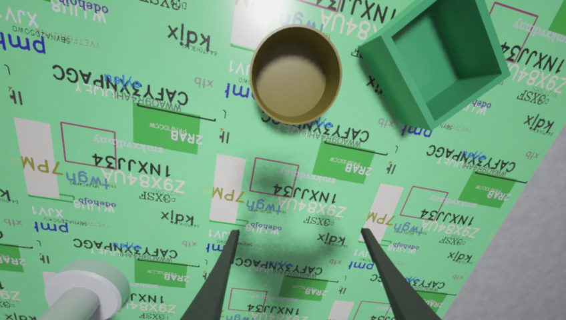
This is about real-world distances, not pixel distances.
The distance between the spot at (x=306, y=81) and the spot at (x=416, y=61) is 4.5 in.
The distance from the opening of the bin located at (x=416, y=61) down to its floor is 1.6 in.
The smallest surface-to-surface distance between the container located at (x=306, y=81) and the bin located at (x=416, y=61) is 1.4 in.
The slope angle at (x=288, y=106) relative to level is 0 degrees.
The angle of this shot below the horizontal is 71 degrees.
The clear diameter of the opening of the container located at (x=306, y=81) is 2.9 in.
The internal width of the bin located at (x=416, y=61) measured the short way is 2.6 in.
